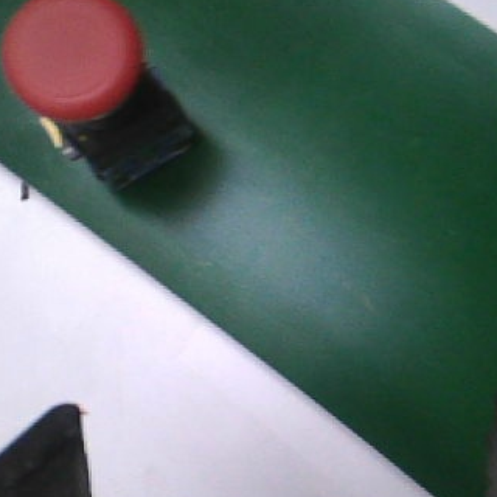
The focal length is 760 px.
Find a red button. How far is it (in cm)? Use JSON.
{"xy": [70, 48], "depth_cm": 19.7}
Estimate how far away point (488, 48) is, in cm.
28.1
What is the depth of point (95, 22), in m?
0.198
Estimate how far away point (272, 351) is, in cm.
26.6
